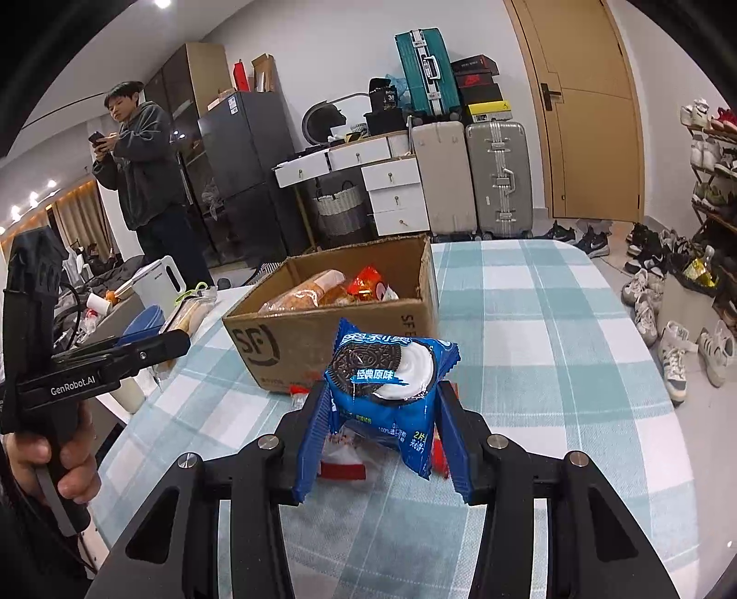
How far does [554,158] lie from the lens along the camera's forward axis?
197.7 cm

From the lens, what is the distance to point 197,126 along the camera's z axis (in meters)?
1.983

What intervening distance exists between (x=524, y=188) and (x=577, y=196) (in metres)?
1.120

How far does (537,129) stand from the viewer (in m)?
1.871

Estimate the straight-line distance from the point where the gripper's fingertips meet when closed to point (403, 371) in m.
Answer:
0.026

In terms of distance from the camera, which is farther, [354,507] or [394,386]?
[354,507]

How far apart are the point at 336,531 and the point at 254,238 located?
276.9 centimetres

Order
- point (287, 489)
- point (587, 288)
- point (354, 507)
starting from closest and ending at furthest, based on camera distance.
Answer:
point (287, 489) < point (354, 507) < point (587, 288)

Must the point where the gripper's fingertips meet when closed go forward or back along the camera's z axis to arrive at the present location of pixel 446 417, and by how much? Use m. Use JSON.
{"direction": "back", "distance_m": 0.039}

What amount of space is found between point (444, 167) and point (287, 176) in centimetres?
127.4

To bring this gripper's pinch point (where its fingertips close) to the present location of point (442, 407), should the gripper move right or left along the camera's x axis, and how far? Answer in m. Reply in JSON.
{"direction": "right", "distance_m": 0.021}

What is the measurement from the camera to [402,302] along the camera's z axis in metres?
0.226

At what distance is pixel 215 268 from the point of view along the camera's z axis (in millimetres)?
3044

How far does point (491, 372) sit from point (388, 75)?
233.2 centimetres

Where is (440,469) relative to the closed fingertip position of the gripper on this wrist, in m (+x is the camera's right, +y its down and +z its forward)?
(0.050, 0.093, 0.087)

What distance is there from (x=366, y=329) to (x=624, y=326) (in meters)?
0.360

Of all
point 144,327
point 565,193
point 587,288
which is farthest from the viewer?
point 565,193

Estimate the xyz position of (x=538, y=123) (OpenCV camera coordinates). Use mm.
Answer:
(1442, -1794, 1834)

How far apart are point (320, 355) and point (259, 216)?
250.6 centimetres

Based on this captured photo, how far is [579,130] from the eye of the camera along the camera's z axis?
1706 mm

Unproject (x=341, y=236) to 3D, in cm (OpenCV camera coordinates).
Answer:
(-32.9, -67.4, 223.5)

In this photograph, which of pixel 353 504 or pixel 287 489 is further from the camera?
pixel 353 504

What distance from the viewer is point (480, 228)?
1.850 metres

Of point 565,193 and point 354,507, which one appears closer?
point 354,507

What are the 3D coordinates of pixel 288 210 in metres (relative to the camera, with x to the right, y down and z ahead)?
(-0.855, -0.992, 2.363)

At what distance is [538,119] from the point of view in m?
1.809

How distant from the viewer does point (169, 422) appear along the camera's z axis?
0.325 metres
